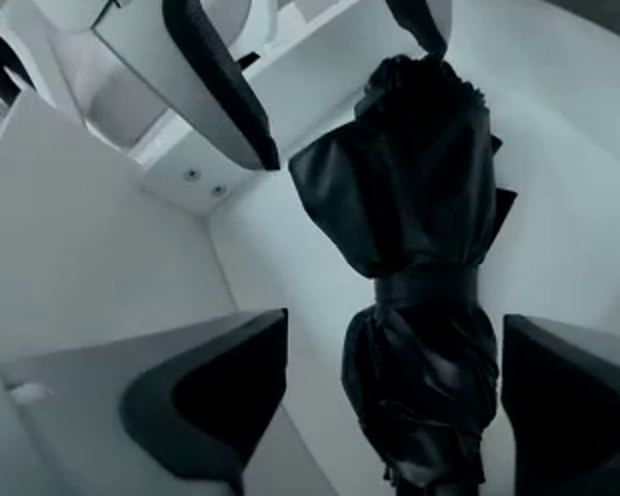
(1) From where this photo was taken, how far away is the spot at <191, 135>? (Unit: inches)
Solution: around 10.9in
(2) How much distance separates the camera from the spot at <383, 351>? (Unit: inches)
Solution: around 6.2in
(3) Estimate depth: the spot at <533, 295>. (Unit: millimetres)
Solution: around 178mm
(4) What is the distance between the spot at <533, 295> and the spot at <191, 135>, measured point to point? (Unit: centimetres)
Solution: around 31.6cm
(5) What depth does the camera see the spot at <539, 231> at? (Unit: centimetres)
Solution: around 18.2cm
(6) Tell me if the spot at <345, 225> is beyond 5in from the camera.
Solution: yep
